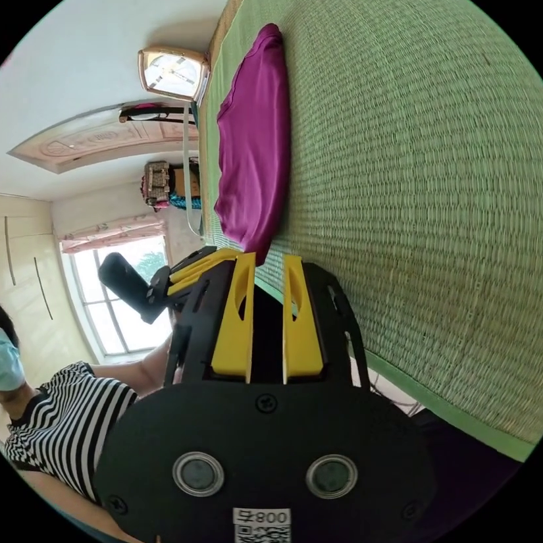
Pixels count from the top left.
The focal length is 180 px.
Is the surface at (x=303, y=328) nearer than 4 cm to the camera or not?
no
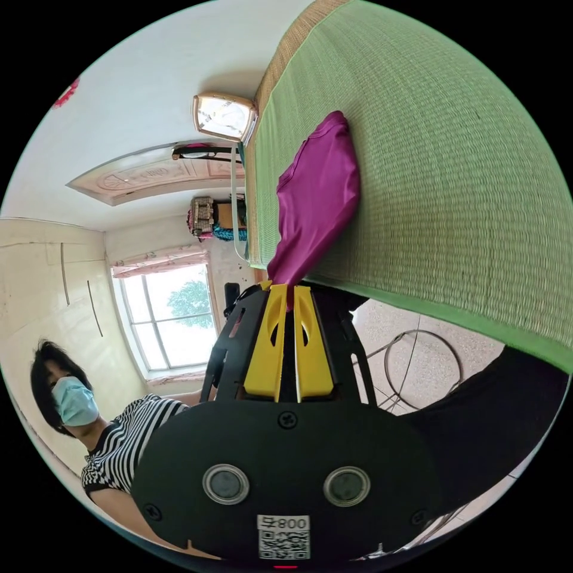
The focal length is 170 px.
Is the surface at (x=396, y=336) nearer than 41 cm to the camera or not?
no
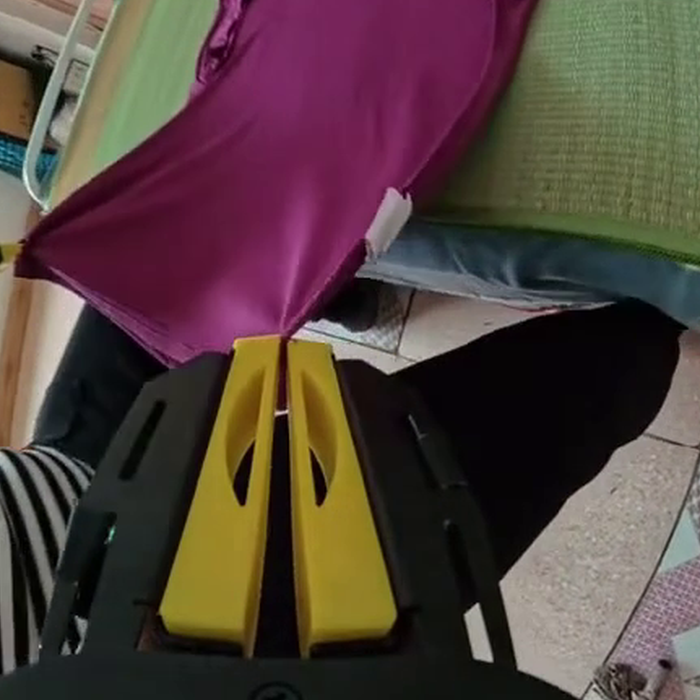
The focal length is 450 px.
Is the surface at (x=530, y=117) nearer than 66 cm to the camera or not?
yes
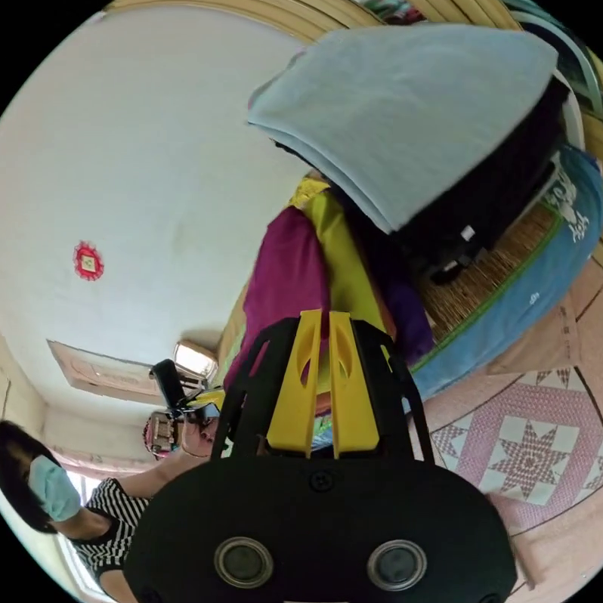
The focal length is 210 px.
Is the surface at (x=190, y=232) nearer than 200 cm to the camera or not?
yes
